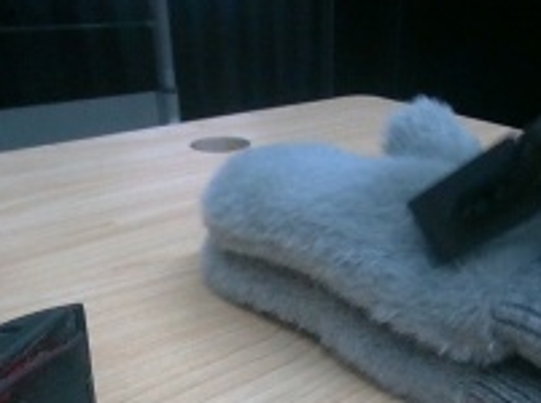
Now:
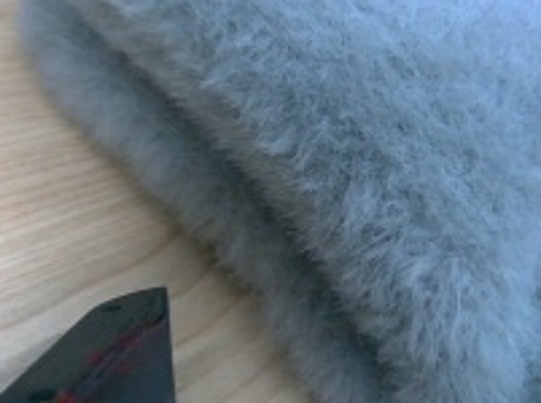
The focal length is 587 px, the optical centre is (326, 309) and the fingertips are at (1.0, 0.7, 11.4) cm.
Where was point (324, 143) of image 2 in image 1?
[324, 241]
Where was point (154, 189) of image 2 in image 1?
[263, 305]
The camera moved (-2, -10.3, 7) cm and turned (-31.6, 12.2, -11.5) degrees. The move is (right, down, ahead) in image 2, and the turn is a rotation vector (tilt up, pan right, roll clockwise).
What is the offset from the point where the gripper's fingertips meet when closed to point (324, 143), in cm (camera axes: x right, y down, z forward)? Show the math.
Match in image 1: (324, 241)
Lens distortion: small
Corrected for the turn = (324, 241) rotated by (31.6, -12.2, 11.5) degrees = (234, -173)
Disparity in y = -173 - 143 = -316 px
Pixels from centre = -173 - 309 = -482 px
Depth = (focal length * move down - pixels from centre * move ahead) / disparity = (587 * (-10.3) - (-482) * 7) / (-316) = (-6046.1 - (-3374)) / (-316) = -2672.1 / (-316) = 8.5 cm
Right of the camera = (x - centre x) * depth / focal length = (324 - 326) * 8.5 / 587 = 0.0 cm
Down from the camera = (y - centre y) * depth / focal length = (143 - 309) * 8.5 / 587 = -2.4 cm
From the fingertips = (right, down, depth) - fingertips = (0.0, -2.4, 8.5) - (1.0, 0.7, 11.4) = (-1.0, -3.1, -2.9) cm
Between the fingers? no
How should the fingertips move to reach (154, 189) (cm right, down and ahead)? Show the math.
Match in image 1: (263, 305)
Lens distortion: small
Corrected for the turn = (263, 305) rotated by (31.6, -12.2, 11.5) degrees = (145, -99)
Disparity in y = -99 - 189 = -288 px
Pixels from centre = -99 - 309 = -408 px
Depth = (focal length * move down - pixels from centre * move ahead) / disparity = (587 * (-10.3) - (-408) * 7) / (-288) = (-6046.1 - (-2856)) / (-288) = -3190.1 / (-288) = 11.1 cm
Right of the camera = (x - centre x) * depth / focal length = (154 - 326) * 11.1 / 587 = -3.3 cm
Down from the camera = (y - centre y) * depth / focal length = (189 - 309) * 11.1 / 587 = -2.3 cm
From the fingertips = (right, down, depth) - fingertips = (-3.3, -2.3, 11.1) - (1.0, 0.7, 11.4) = (-4.3, -3.0, -0.3) cm
Between the fingers? no
